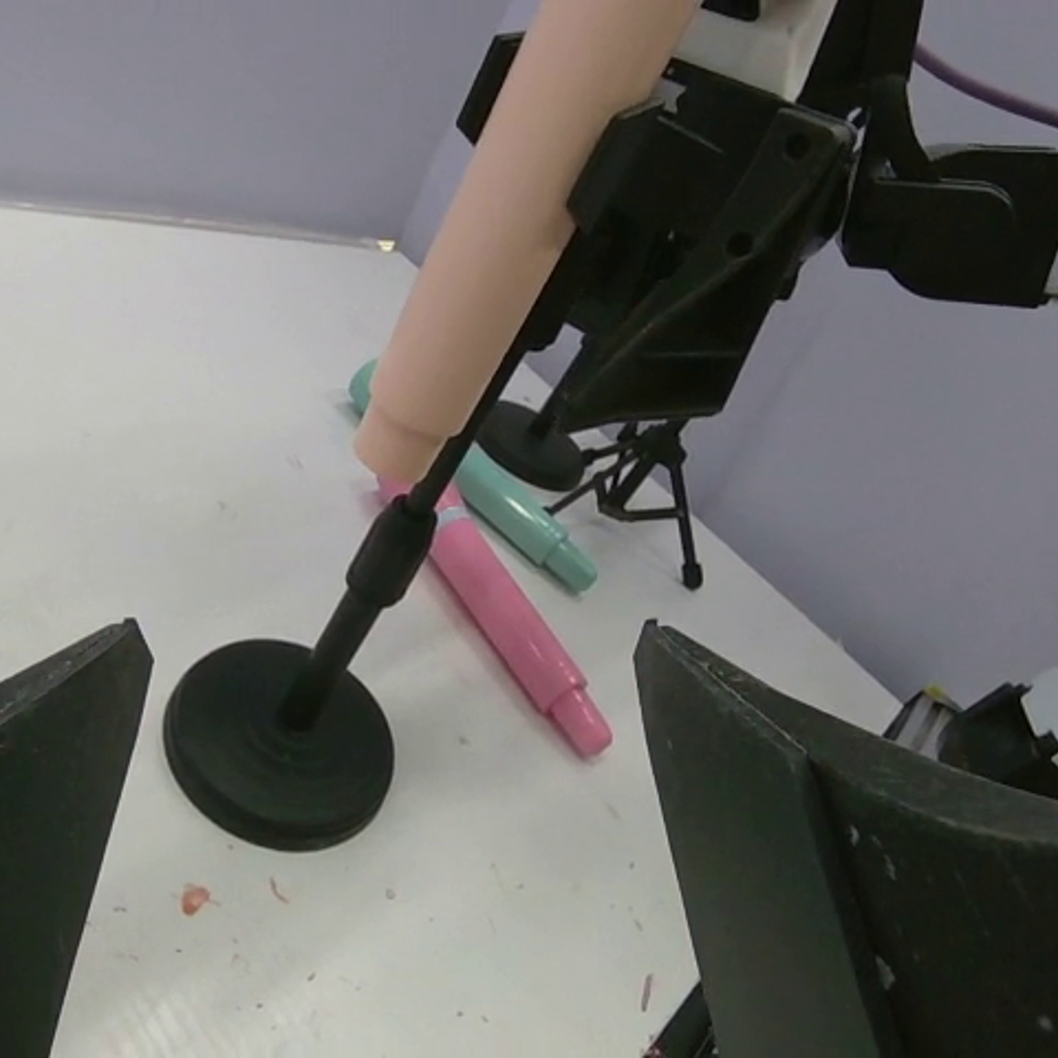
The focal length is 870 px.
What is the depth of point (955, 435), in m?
0.72
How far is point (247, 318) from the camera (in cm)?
71.5
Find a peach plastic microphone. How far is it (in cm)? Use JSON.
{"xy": [589, 60], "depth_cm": 19.6}
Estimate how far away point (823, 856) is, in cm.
8.1
